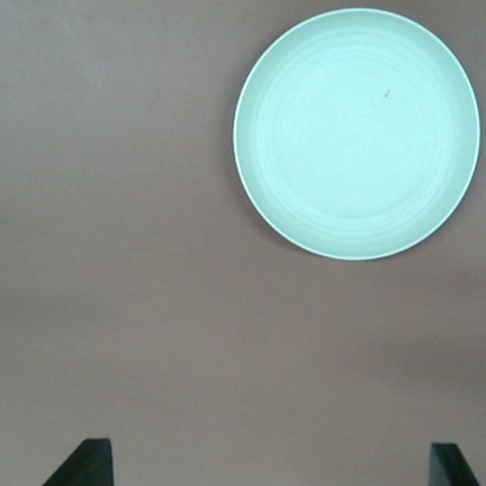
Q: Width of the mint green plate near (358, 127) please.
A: 23cm
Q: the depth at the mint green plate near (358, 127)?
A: 51cm
